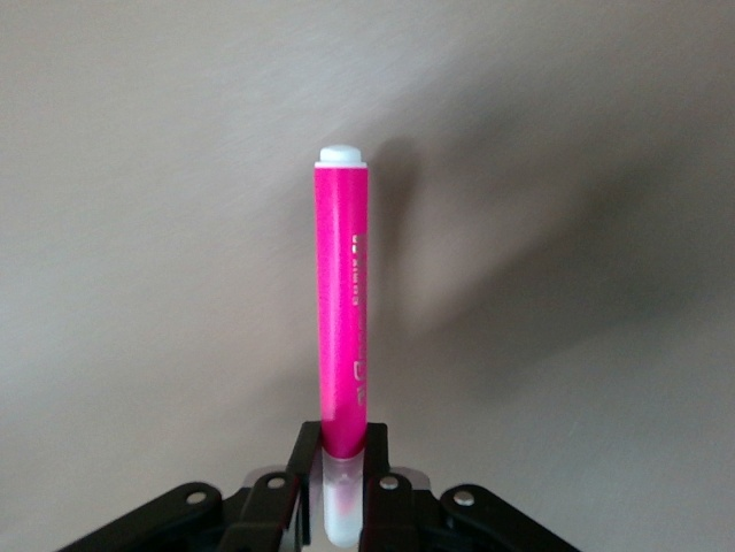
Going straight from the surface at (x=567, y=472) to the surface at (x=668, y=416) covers 4.6 cm.
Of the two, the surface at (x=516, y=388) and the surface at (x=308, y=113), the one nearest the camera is the surface at (x=308, y=113).
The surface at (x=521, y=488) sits 19.4 cm from the camera.
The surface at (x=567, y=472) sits 18.9 cm from the camera.
